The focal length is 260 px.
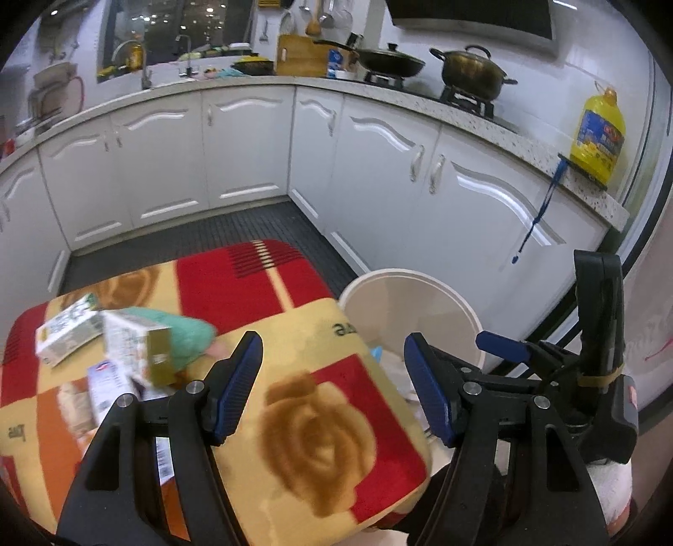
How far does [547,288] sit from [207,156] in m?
1.404

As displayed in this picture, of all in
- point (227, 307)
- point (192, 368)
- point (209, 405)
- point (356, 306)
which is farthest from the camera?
point (356, 306)

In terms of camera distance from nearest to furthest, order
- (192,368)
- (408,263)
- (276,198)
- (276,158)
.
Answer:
(192,368), (408,263), (276,158), (276,198)

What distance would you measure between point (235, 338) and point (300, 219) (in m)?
1.192

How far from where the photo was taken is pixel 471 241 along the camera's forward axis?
547 millimetres

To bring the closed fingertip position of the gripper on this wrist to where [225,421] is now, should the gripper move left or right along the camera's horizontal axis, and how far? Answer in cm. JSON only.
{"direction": "left", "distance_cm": 3.4}

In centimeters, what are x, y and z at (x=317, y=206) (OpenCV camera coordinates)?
(-7.3, -32.0, 119.5)

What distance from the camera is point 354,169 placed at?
863mm

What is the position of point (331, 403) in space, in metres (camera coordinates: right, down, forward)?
(-0.001, 0.124, 0.227)

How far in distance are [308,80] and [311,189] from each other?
0.537 metres

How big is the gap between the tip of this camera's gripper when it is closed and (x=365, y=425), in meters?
0.140

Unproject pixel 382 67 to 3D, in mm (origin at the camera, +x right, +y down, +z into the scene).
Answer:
(213, -896, 842)

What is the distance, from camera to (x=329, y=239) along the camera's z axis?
1162 millimetres

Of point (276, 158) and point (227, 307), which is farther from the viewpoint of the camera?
point (276, 158)

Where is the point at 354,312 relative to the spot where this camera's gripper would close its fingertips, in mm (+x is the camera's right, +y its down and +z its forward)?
(42, 38, 365)

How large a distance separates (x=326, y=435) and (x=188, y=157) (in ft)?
4.262

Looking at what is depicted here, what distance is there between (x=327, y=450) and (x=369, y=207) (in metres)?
0.780

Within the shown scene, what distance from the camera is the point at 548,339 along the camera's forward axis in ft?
1.184

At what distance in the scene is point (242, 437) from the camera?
18.8 centimetres

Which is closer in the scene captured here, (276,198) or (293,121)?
(293,121)

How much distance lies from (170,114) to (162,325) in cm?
116.9

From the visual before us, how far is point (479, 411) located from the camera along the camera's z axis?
0.202ft

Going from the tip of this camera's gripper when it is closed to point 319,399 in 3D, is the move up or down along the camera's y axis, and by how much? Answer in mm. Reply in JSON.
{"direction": "down", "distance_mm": 85}

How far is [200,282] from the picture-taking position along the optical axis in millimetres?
314

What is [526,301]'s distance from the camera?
0.446 m

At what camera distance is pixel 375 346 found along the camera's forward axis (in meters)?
0.623

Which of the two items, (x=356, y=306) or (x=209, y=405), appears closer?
(x=209, y=405)
